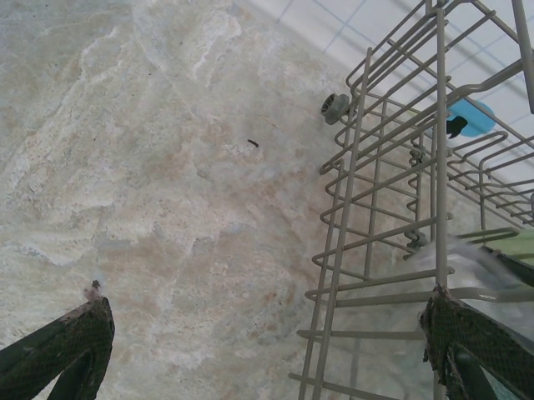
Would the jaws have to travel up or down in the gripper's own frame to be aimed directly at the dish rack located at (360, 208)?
down

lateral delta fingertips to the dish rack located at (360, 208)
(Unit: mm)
right: 101 mm

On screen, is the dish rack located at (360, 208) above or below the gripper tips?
above

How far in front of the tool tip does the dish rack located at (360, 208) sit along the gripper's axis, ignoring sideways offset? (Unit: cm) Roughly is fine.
about 25 cm

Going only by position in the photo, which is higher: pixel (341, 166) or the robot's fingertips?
pixel (341, 166)

